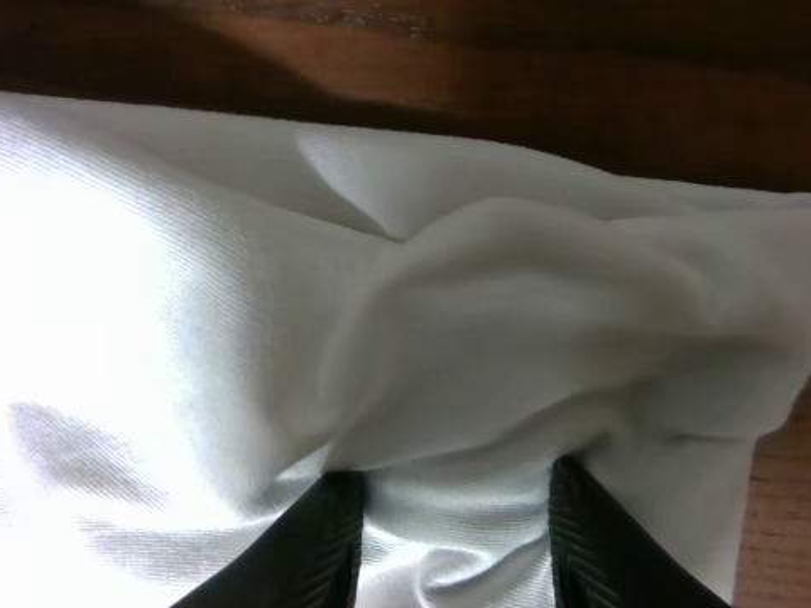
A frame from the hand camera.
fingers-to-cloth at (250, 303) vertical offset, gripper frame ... up by 3.5 cm
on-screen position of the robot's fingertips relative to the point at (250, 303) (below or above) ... below
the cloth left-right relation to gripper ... left
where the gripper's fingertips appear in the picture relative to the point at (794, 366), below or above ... below
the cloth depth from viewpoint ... 8.6 cm
